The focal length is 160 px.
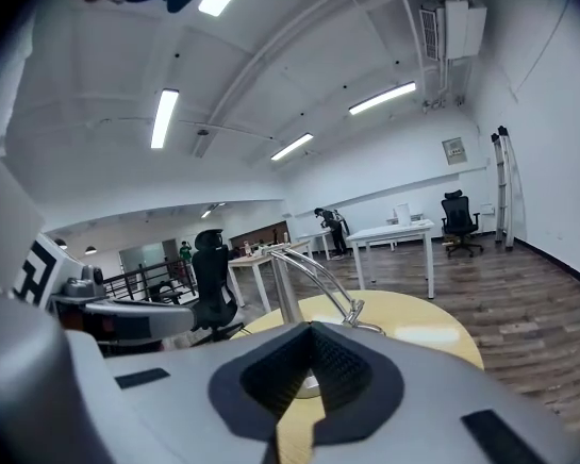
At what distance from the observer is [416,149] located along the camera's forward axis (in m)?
2.83

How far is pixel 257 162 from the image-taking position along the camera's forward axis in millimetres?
4743

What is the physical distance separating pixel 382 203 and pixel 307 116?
2.81 meters

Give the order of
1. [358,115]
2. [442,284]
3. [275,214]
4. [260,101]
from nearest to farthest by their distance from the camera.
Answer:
[442,284] → [260,101] → [358,115] → [275,214]

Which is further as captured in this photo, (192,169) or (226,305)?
(192,169)

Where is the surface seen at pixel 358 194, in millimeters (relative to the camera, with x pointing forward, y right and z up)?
(4101, 1841, 1057)

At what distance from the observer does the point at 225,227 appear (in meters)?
6.13

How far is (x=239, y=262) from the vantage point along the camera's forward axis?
207.9cm

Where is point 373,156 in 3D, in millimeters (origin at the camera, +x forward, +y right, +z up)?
(3606, 2078, 1964)

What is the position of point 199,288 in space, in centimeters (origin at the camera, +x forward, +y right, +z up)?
(121.5, -76.0, -46.0)

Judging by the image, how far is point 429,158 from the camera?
2674mm

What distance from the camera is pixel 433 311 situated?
27.8 cm

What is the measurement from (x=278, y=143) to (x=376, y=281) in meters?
3.81

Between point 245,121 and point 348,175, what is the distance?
2.93m

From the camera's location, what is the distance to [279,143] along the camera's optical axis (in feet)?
12.66

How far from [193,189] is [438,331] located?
4.60 meters

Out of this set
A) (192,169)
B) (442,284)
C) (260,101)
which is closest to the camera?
(442,284)

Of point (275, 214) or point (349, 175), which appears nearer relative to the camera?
point (349, 175)

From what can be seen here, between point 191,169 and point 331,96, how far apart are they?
3642 mm

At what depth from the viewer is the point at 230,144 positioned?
3.87 meters

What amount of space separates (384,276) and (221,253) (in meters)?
2.21

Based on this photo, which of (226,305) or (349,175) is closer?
(226,305)

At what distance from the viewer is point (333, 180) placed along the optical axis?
14.863 feet
